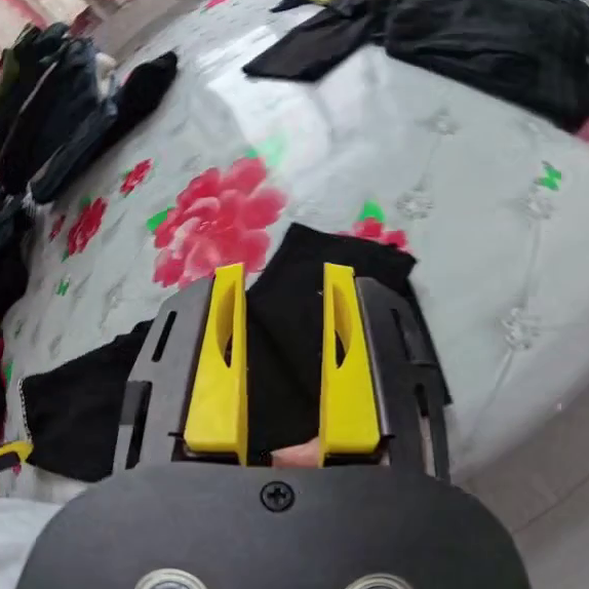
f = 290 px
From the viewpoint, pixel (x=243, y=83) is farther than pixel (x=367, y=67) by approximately 11.3 cm.
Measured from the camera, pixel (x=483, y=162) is 27.1 cm away.
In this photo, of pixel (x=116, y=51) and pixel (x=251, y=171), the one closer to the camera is pixel (x=251, y=171).
